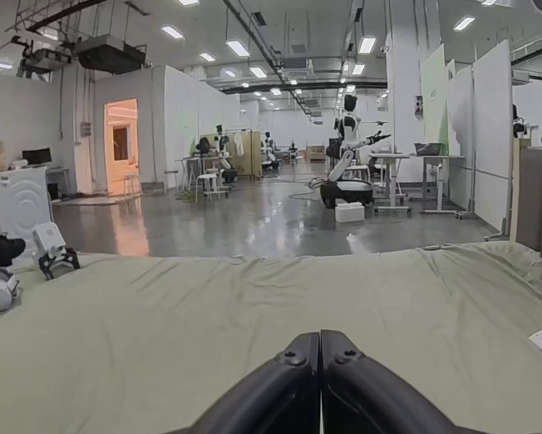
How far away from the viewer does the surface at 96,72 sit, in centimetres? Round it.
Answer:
~672 centimetres
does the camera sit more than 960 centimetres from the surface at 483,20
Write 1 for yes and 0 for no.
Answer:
0
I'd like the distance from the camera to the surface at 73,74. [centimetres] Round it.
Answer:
~613 centimetres
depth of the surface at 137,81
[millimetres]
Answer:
~6614 millimetres
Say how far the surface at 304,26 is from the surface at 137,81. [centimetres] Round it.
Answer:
~427 centimetres
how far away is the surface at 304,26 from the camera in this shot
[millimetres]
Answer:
~6699 millimetres
